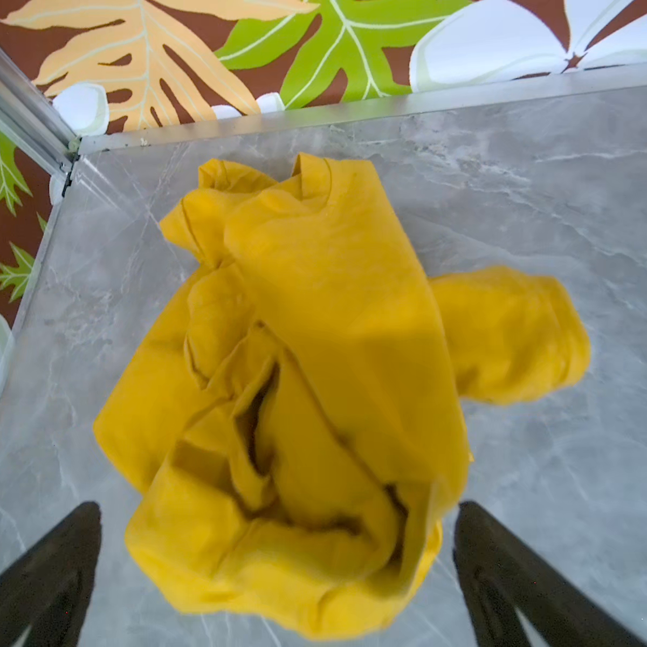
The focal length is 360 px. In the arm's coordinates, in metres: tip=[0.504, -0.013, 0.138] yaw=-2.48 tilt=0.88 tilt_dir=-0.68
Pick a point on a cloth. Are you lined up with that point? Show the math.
Cloth: at (320, 364)
Spot straight below the gripper: (300, 515)
Gap right in the image ≈ 0.012 m
Gap up in the image ≈ 0.045 m
Image right, in the arm's axes = (cos(yaw), sin(yaw)) = (cos(-2.48), sin(-2.48)) = (-0.789, -0.614)
Image up, in the arm's axes = (-sin(yaw), cos(yaw)) = (0.614, -0.789)
Move = gap right · image right + gap up · image up = 0.012 · (-0.789, -0.614) + 0.045 · (0.614, -0.789) = (0.018, -0.043) m
Goal = tip + move = (0.504, -0.013) + (0.018, -0.043) = (0.522, -0.056) m
Length of the move = √(0.018² + (-0.043)²) = 0.047 m
Lined up (within 0.02 m)? 0.047 ≥ 0.02, so no
